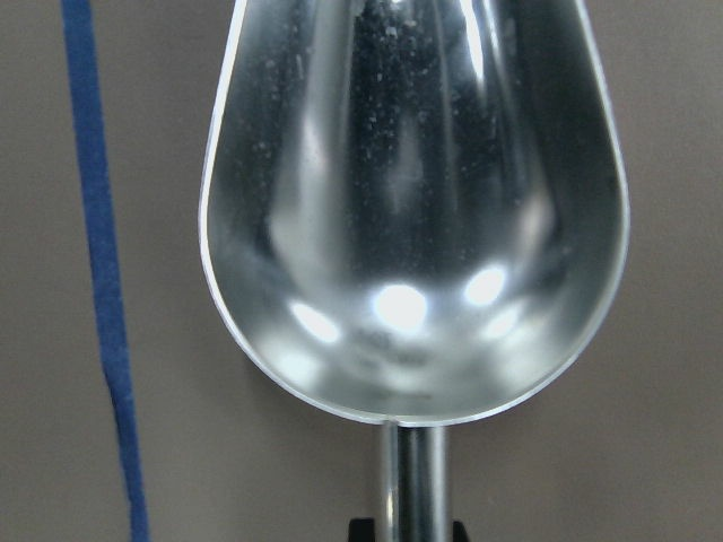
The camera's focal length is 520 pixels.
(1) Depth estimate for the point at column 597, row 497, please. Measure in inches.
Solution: approx. 6.7 in
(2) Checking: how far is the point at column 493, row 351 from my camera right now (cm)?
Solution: approx. 14.9 cm
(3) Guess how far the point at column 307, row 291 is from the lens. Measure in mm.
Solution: approx. 155 mm
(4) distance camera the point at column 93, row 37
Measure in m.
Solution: approx. 0.162 m
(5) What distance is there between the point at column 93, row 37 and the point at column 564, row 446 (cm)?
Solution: approx. 19.8 cm
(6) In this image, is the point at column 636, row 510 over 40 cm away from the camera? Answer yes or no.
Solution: no
